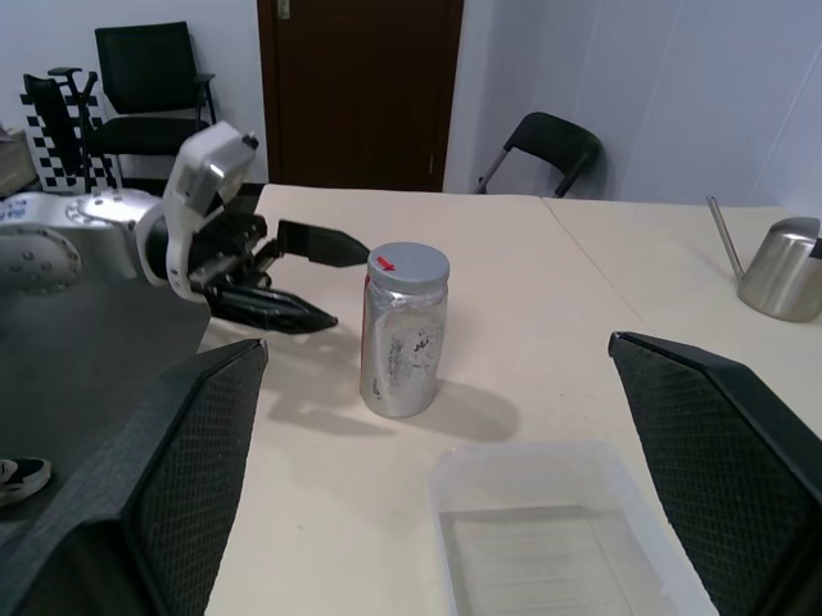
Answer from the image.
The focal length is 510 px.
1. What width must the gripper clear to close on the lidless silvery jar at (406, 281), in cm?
5.1 cm
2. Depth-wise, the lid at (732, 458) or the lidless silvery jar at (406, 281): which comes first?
the lid
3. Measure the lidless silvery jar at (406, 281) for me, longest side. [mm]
120 mm
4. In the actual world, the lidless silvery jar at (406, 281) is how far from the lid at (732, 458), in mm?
235 mm
